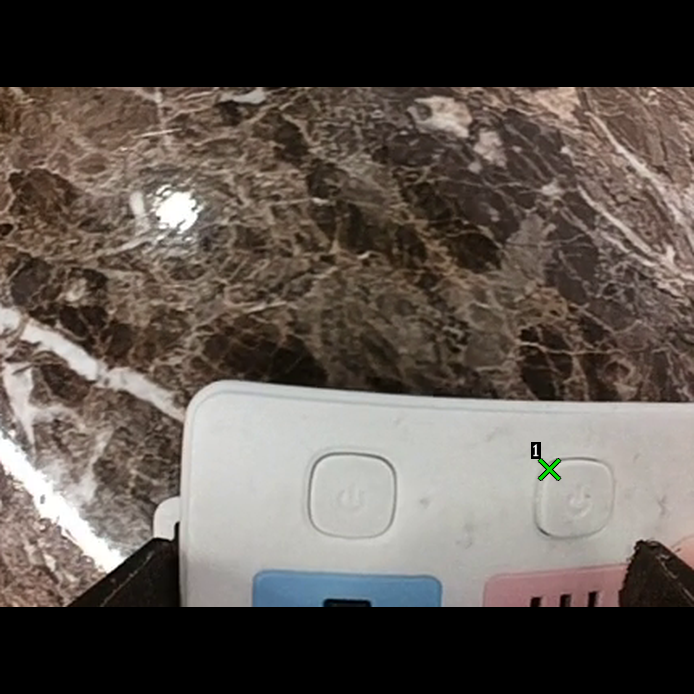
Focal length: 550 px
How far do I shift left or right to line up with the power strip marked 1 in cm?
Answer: 2.5 right
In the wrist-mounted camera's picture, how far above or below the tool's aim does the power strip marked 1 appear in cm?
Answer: 2.0 up
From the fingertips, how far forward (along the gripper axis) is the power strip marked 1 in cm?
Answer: 0.8
